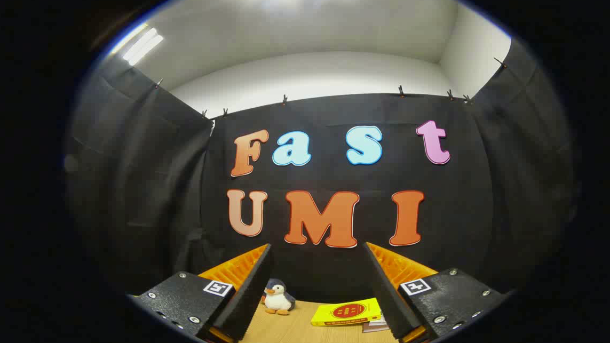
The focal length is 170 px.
Q: If I'm looking through this camera, how far away is the spot at x=278, y=213, in mm?
A: about 910mm
Q: Is the camera closer to the spot at x=406, y=144 than to the spot at x=406, y=220?
A: nope
Q: depth of the spot at x=201, y=196
Use mm.
A: about 1168mm
Q: Find the distance between the spot at x=346, y=138 and the camera. Use mm.
A: about 911mm
Q: The spot at x=220, y=125 — depth, in mm?
A: about 1338mm
